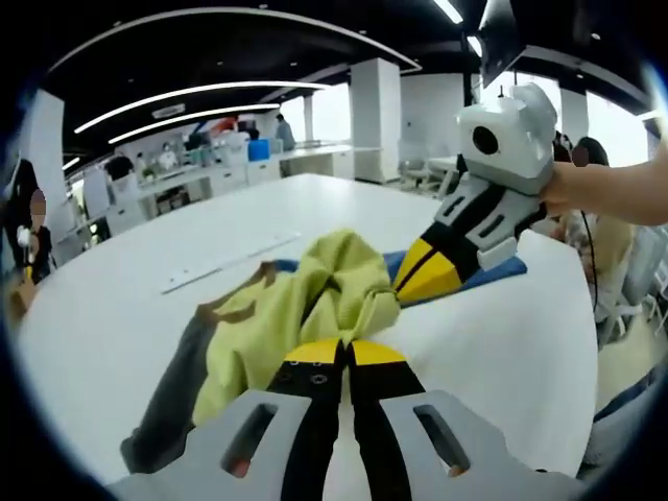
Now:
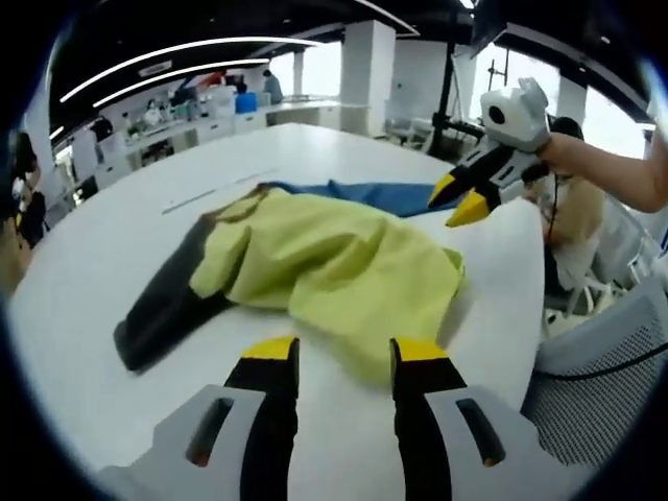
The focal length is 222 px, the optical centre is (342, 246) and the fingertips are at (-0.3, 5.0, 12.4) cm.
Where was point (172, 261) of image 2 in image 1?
[170, 376]
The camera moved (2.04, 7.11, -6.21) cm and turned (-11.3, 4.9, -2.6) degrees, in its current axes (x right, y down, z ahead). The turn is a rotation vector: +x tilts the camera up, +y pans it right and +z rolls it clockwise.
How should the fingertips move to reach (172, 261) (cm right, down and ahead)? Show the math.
Same point in image 1: (170, 376)
Lens distortion: too large to triangulate
Depth ≈ 20.8 cm
Right of the camera ≈ -20.4 cm
Down from the camera ≈ 1.8 cm
Offset = (right, down, depth) − fingertips = (-20.4, 1.8, 20.8) − (-0.3, 5.0, 12.4) = (-20.1, -3.2, 8.4) cm
Between the fingers? no
